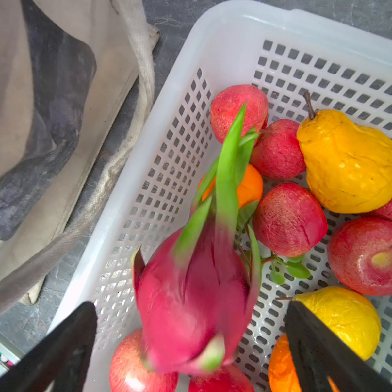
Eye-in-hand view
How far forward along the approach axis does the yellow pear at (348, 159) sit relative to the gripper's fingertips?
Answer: 0.091 m.
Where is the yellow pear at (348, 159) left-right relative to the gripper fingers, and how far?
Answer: Right by 0.118 m.
